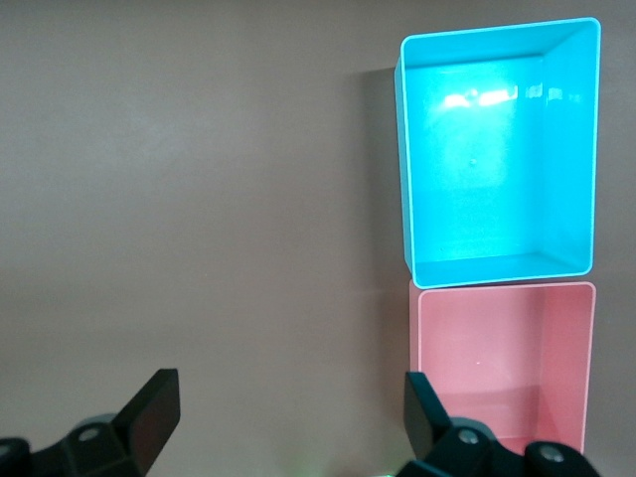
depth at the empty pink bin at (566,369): 58 centimeters
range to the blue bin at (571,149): 52 centimeters
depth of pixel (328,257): 61 centimeters
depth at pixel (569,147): 52 centimeters
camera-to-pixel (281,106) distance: 57 centimeters
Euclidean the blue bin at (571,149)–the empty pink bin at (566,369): 33 centimeters
